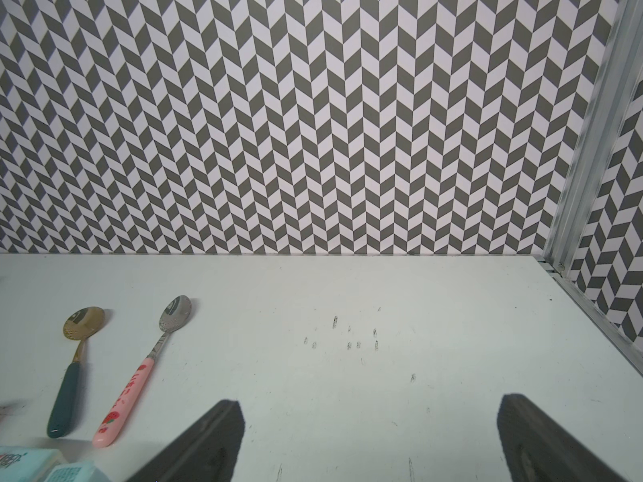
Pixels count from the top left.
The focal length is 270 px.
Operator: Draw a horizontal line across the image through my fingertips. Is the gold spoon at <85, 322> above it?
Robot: Yes.
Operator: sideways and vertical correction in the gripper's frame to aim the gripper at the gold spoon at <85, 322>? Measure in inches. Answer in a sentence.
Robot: The gripper should go 12.9 inches to the left and 5.4 inches down.
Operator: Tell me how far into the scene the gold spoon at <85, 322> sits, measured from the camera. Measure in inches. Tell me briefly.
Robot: Approximately 13.1 inches.
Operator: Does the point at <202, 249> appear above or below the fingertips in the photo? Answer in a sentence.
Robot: The point at <202, 249> appears above the fingertips in the photo.
